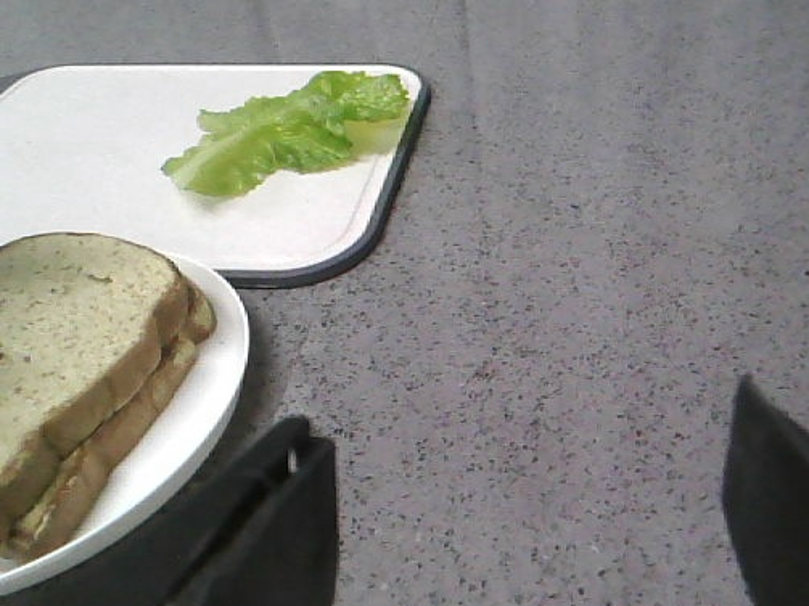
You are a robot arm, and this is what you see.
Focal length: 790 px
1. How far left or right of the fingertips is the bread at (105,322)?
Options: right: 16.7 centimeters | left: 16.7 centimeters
left: 16.7 centimeters
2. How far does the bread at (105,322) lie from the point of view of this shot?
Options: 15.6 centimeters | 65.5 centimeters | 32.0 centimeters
32.0 centimeters
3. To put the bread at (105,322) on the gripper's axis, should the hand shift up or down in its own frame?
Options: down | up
down
